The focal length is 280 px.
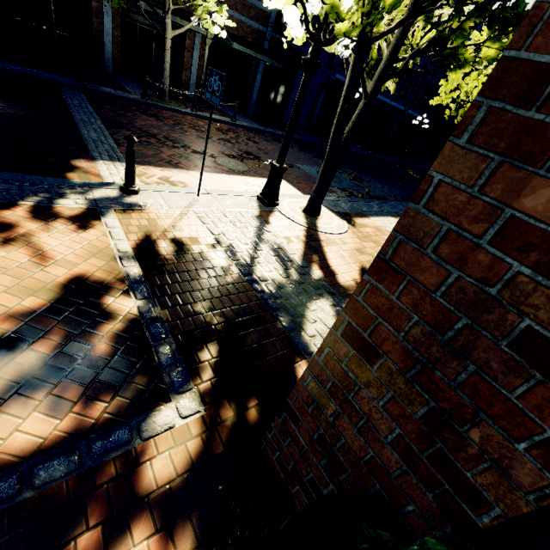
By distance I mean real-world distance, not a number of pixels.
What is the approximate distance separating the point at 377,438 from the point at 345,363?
0.33 metres

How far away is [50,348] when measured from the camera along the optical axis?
2.16 m

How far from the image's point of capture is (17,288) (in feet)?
8.20

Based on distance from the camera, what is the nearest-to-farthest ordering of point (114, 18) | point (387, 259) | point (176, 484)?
point (387, 259), point (176, 484), point (114, 18)

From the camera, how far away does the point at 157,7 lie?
12555mm

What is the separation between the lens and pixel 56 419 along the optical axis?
183cm

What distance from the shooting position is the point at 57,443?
173cm

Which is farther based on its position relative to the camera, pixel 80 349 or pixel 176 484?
pixel 80 349

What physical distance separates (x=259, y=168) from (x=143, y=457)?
27.1 feet

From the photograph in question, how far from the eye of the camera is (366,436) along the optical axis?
1.24m

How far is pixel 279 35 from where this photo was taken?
52.5ft

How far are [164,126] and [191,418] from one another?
963 cm

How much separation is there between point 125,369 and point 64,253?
1.68 metres

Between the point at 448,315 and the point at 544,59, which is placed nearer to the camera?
the point at 544,59

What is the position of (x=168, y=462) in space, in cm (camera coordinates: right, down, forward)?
(-71, 125, 183)

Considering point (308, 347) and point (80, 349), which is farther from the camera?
point (308, 347)

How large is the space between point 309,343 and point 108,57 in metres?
16.4

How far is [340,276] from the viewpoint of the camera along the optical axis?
454 centimetres

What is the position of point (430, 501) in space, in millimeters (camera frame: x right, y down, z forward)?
(592, 860, 1044)

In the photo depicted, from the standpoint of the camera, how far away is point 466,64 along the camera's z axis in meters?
4.15

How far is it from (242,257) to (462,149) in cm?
338

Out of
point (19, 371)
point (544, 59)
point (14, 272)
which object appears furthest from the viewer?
point (14, 272)

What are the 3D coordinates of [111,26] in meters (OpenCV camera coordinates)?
(-7.15, -10.86, 12.01)
